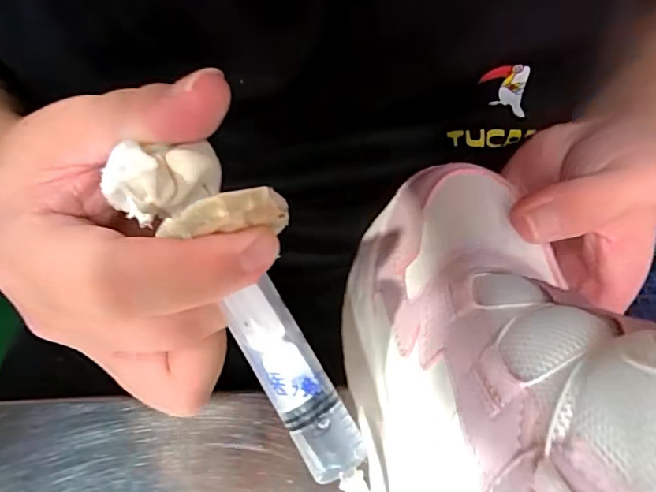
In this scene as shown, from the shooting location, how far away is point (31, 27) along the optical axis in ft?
0.700

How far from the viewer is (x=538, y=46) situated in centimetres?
23.3

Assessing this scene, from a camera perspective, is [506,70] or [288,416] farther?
[506,70]

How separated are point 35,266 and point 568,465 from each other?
0.426 feet

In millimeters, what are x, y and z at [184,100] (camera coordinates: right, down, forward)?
(-36, -36, 130)

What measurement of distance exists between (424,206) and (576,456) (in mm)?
112

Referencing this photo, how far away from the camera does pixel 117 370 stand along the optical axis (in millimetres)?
165

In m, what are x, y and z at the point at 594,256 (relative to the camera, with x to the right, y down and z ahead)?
(0.116, 0.005, 0.226)

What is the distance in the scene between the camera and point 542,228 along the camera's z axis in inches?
7.65

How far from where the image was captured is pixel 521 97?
0.850ft

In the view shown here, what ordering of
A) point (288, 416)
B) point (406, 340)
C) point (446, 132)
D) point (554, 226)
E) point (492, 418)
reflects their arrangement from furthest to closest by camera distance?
point (446, 132) → point (554, 226) → point (406, 340) → point (288, 416) → point (492, 418)

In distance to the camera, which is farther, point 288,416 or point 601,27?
point 601,27

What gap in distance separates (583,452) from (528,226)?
11.1cm

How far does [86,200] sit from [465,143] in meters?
0.186

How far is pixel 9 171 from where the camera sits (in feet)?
0.513

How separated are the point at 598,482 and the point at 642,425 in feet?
0.043

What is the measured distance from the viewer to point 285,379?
0.450 ft

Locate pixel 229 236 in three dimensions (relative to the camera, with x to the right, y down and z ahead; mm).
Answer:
(-24, -2, 127)

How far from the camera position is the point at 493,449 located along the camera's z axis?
4.41 inches

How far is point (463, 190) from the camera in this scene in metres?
0.201

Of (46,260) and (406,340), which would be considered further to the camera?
(406,340)

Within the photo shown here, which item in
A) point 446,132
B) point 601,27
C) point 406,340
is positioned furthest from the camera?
point 446,132

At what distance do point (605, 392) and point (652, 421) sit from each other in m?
0.013
